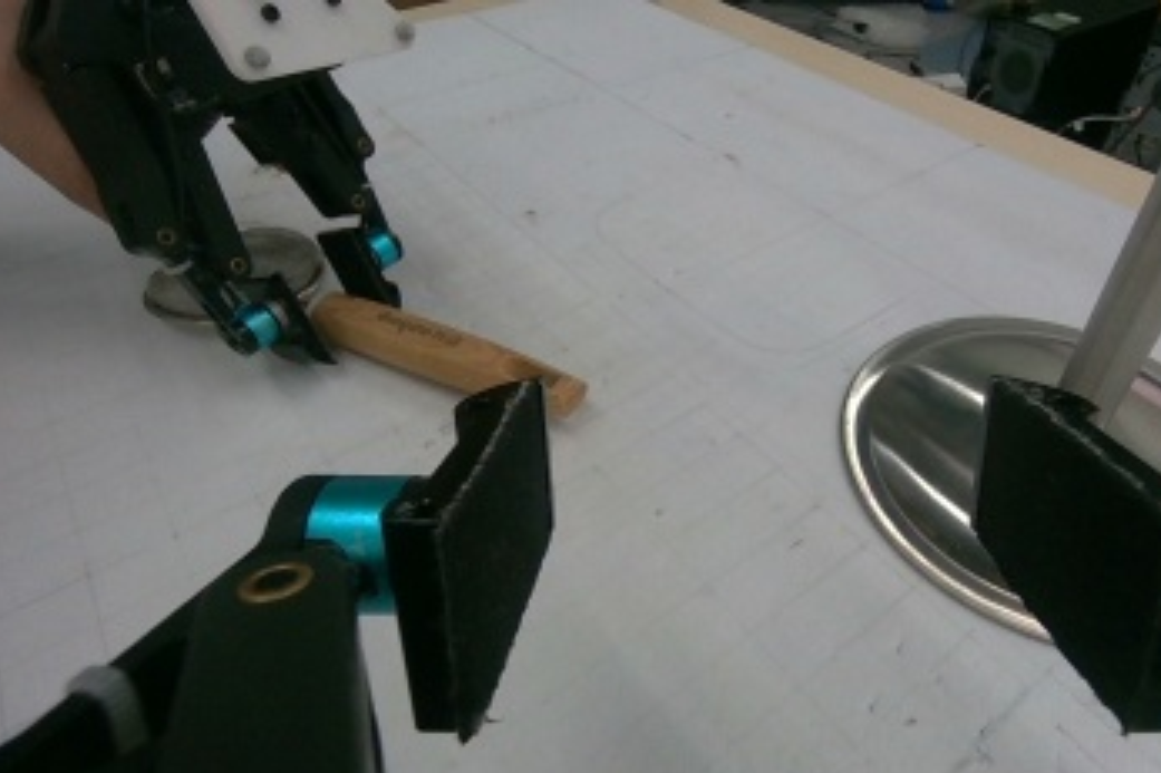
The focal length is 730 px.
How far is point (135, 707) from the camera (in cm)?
6.0
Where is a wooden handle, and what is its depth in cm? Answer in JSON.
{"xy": [446, 356], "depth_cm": 25.8}
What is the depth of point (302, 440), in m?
0.254
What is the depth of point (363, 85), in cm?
47.4
